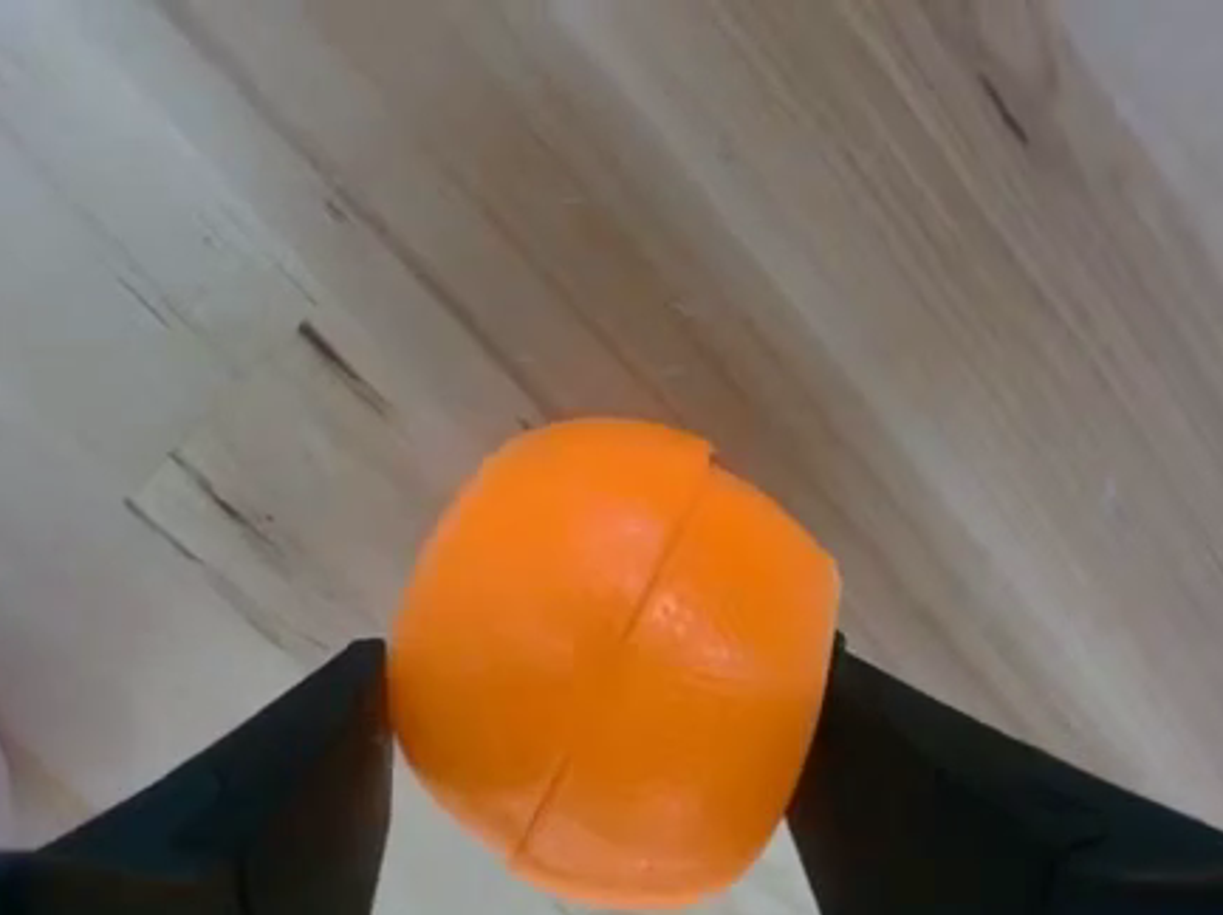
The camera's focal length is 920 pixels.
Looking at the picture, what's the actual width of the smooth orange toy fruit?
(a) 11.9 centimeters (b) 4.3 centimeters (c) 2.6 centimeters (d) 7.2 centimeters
(b) 4.3 centimeters

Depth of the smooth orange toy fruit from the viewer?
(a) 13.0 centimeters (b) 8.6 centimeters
(b) 8.6 centimeters

